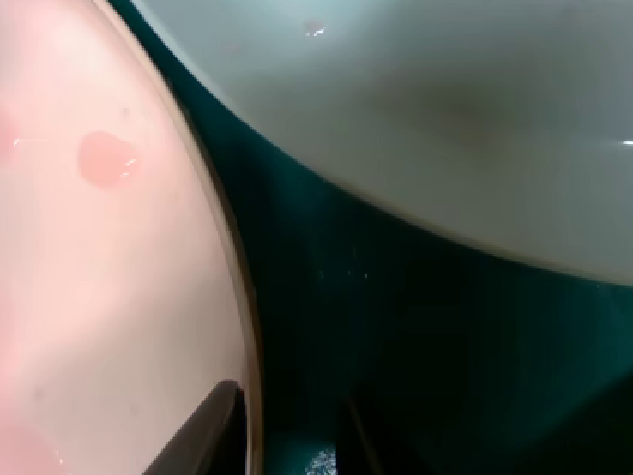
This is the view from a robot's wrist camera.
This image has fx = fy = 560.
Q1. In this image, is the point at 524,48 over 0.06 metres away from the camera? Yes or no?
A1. Yes

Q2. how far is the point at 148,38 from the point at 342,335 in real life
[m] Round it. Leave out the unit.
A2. 0.06

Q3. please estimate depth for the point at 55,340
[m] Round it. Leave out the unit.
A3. 0.11

